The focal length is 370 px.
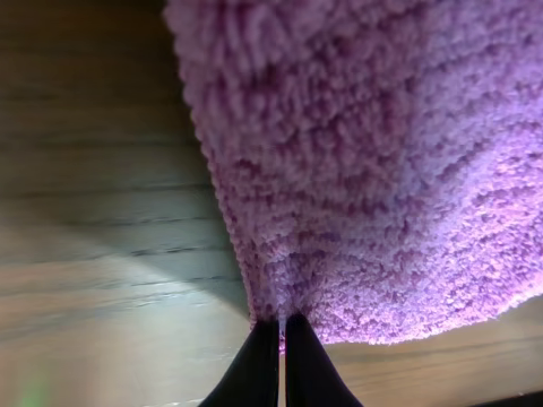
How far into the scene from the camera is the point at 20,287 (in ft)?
0.222

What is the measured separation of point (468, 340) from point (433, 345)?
0.56 inches

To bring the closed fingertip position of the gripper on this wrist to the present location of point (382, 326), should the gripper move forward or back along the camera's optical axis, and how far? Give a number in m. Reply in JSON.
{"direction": "forward", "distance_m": 0.020}

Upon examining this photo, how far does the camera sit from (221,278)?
8.0 centimetres

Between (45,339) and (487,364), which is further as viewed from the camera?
(487,364)

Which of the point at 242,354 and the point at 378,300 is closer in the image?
the point at 242,354

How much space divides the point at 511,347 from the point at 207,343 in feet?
0.476

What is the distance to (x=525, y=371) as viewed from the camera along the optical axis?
20.1 cm

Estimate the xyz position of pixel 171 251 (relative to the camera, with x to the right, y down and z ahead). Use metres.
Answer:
(-0.019, 0.009, 0.071)

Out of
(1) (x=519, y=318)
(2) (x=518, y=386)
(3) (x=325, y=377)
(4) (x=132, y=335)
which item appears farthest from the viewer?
(2) (x=518, y=386)

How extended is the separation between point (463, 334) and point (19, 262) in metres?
0.141

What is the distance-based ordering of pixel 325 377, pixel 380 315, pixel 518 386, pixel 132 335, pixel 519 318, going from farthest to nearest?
pixel 518 386, pixel 519 318, pixel 380 315, pixel 132 335, pixel 325 377

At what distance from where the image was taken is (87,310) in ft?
0.250

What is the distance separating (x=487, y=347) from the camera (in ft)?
0.495

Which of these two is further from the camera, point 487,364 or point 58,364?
point 487,364

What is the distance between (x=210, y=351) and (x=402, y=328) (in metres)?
0.063

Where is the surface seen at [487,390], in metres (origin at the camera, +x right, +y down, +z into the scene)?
(0.129, 0.112, 0.215)

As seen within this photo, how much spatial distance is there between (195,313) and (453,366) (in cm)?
13.3

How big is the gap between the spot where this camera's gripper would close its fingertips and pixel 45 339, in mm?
53

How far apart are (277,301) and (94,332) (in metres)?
0.043

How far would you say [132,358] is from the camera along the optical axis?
96 millimetres

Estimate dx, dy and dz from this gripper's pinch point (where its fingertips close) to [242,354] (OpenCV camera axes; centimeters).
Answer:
(-0.7, -0.5, -2.4)

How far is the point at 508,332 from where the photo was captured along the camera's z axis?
0.150m

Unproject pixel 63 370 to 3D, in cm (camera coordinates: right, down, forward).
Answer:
(-5.3, 4.2, 9.4)

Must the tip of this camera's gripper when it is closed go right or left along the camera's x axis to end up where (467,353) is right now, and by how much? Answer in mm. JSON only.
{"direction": "right", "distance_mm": 81}

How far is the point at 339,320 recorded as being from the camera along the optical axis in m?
0.106

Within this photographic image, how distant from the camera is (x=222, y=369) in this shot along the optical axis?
0.112 m
